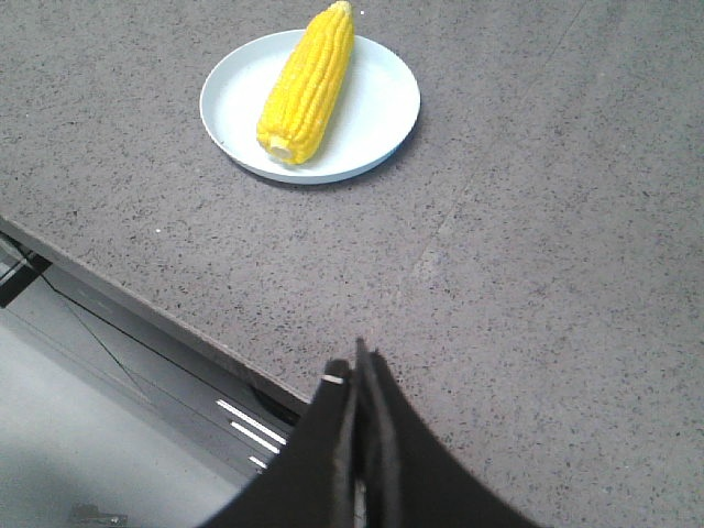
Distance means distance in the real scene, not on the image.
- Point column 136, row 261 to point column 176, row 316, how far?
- 5.7 cm.
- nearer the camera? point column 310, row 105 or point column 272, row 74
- Point column 310, row 105.
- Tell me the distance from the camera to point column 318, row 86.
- 42.5 cm.
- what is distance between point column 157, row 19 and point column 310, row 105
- 24.3 cm.
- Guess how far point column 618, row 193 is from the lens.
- 42.4 cm.
